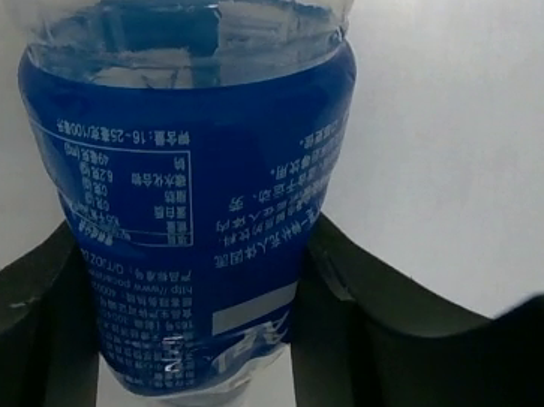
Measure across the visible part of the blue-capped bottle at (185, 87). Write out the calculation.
Actual span ~ 5.6 cm
Opposite edges: (21, 87), (352, 87)
Span in the image = 352 - 21 = 331 px
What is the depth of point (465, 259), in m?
0.19
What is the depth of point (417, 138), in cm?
17.6
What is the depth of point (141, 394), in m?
0.12
